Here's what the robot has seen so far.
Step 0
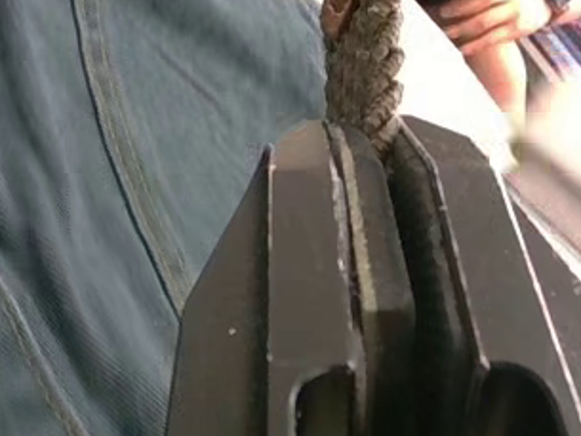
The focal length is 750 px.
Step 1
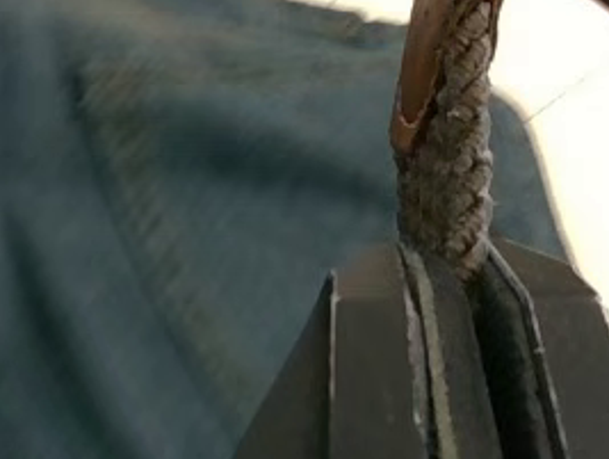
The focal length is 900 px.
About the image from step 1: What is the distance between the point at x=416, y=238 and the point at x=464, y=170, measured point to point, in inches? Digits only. 0.4
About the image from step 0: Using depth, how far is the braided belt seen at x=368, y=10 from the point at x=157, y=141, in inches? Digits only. 6.8
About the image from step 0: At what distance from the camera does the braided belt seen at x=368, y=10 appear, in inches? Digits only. 3.5
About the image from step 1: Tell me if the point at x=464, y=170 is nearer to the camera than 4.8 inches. Yes.
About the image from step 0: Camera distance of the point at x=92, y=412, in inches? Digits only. 6.8
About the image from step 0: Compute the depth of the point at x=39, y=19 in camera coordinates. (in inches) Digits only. 9.1
